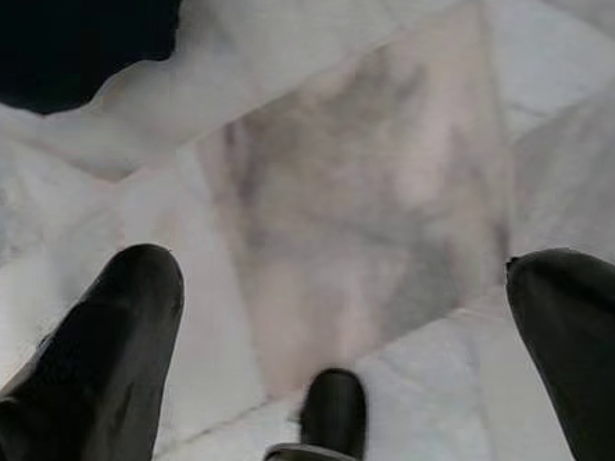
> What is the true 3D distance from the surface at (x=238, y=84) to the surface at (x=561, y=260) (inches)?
It's about 23.5 in.
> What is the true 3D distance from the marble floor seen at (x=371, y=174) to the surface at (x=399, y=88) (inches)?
It's about 4.1 in.
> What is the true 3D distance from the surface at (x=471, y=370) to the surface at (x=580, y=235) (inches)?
It's about 7.4 in.
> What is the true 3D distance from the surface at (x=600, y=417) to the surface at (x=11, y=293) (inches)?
It's about 26.8 in.
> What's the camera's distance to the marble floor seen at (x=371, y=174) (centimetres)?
That's 64.0 cm.
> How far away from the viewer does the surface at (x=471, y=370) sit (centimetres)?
It's about 61.7 cm away.
